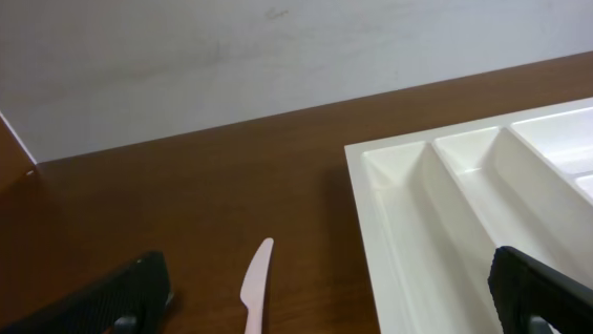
The forward distance from the fingertips along the gripper's pointing direction to the tray located at (538, 180) is 7.7 inches.
The alignment correction needed for the knife located at (252, 293) in the gripper's own frame is 2.7 inches to the left and 6.9 inches down.
Relative to the end effector, the tray located at (538, 180) falls on the right.
Along where the gripper points, the separation between its tips and the knife located at (252, 293) is 5.5 inches.
